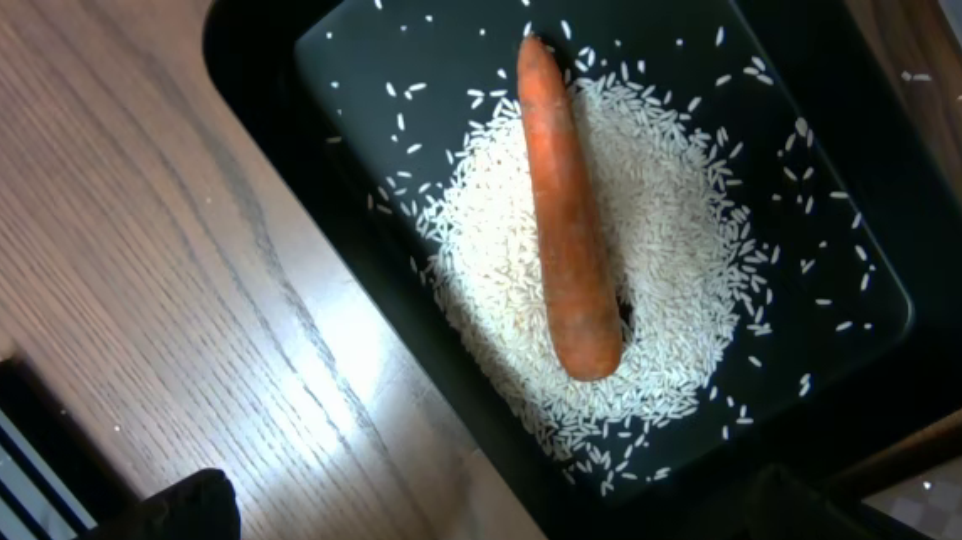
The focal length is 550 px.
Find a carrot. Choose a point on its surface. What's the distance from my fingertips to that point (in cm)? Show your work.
Where the fingertips would meet: at (482, 497), depth ~ 9.5 cm
Carrot: at (579, 291), depth ~ 21.0 cm
Forward = object depth - fingertip depth = 21.0 - 9.5 = 11.5 cm
Right of the fingertips ~ 3.6 cm
Down from the fingertips ~ -3.8 cm
Total distance = sqrt(forward**2 + right**2 + down**2) = sqrt(11.5**2 + 3.6**2 + (-3.8)**2) = 12.6 cm
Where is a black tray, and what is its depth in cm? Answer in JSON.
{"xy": [628, 537], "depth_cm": 24.0}
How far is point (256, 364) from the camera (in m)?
0.258
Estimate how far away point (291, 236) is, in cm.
24.4
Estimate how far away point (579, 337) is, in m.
0.213
